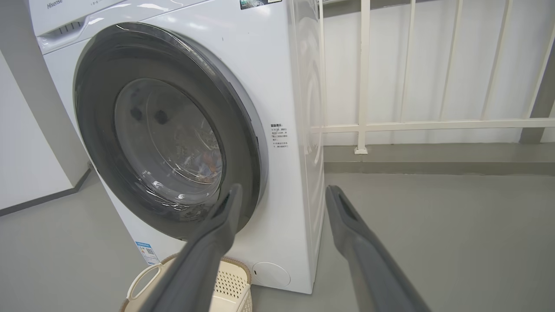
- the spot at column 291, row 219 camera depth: 447 mm
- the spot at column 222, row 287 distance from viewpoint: 572 mm
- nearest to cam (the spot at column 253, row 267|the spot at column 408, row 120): the spot at column 253, row 267
